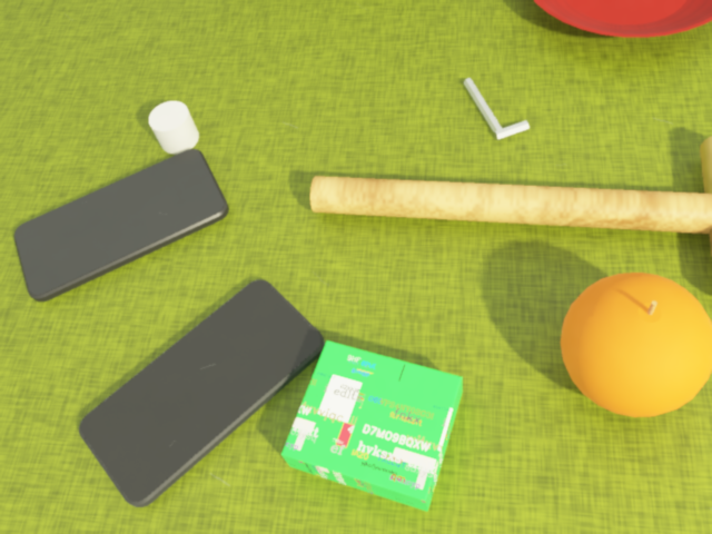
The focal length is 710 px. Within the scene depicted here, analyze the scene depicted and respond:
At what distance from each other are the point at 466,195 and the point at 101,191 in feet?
0.87

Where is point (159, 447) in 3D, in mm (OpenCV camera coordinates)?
(-114, 105, 414)

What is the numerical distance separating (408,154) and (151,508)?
28.9 centimetres

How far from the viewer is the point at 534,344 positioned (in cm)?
42.6

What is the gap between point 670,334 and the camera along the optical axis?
0.35 m

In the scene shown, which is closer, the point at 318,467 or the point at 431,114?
the point at 318,467

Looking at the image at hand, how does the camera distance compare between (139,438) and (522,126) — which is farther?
(522,126)

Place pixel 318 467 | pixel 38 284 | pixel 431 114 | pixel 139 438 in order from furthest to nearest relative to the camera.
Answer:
pixel 431 114 > pixel 38 284 > pixel 139 438 > pixel 318 467

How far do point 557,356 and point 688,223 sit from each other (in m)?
0.12

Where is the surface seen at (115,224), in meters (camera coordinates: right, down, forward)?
(-0.170, -0.030, 0.506)

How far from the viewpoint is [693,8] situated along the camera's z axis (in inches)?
21.39

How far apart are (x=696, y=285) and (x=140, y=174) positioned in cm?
38.6

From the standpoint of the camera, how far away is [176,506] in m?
0.40

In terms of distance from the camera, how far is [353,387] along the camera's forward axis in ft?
1.31

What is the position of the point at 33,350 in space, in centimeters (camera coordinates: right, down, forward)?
(-21.1, 5.5, 46.9)

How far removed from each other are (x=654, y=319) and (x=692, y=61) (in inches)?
10.67

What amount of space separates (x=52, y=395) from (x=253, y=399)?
13.3cm

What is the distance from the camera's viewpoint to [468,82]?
0.54 meters

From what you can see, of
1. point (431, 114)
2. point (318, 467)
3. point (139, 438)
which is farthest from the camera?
point (431, 114)

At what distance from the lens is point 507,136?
512 mm

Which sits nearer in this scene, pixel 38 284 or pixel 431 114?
pixel 38 284

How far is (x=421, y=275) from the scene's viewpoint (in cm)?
46.1

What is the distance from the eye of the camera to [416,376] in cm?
39.8
